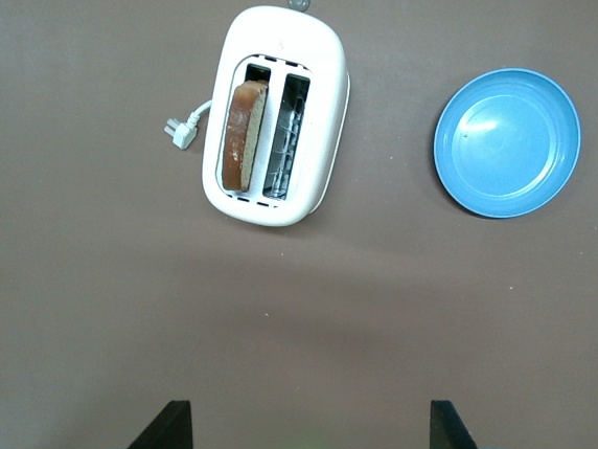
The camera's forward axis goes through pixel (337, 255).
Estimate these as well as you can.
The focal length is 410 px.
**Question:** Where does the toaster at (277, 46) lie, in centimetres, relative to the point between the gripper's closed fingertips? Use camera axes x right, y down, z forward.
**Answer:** -5.0, -27.1, 23.8

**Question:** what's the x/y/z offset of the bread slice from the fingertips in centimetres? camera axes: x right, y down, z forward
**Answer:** -7.2, -18.5, 19.6

